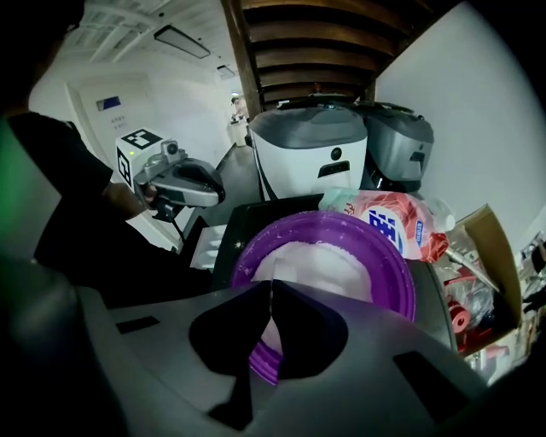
Input: For the pale ridged tray at (206, 247) and the white powder at (328, 260), whose distance to the camera is larger?
Output: The pale ridged tray
Input: For pixel (357, 256) and pixel (288, 172), whose distance to the camera is larger?
Output: Pixel (288, 172)
Input: For pixel (358, 143) and pixel (250, 276), whose distance to the camera is larger?
Output: Pixel (358, 143)
Input: For pixel (192, 128) and pixel (155, 197), whose distance to the camera is larger?
Output: Pixel (192, 128)
Input: Work out how far pixel (195, 316) is from the camera's viewpoint. Use inches. A rough figure will do.
Output: Roughly 2 in
Input: How far does pixel (358, 143) sit from the white powder at (328, 260)? Use inches. A rough figure will do.
Output: Roughly 22 in
Input: Tell me how far it is between pixel (288, 172) and the pale ridged tray at (206, 247). Use inches. A rough figure will do.
Output: Roughly 17 in
